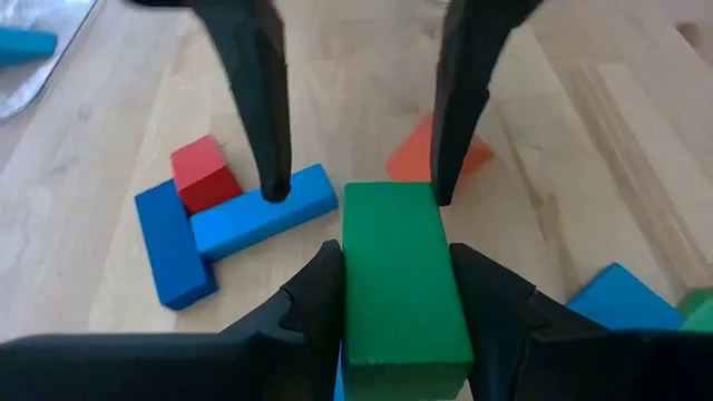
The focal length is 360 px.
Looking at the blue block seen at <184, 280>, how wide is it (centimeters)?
2.4
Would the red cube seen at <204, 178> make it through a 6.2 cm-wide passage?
Yes
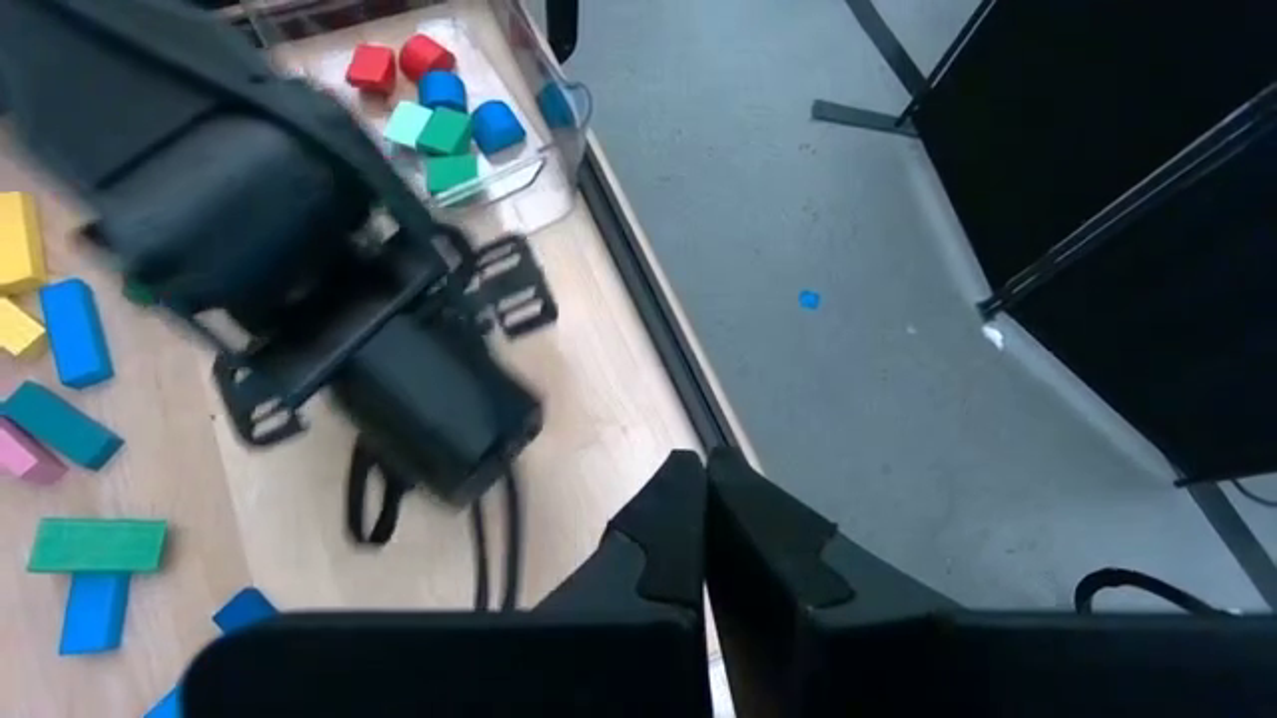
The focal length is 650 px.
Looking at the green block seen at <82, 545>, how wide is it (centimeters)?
3.0
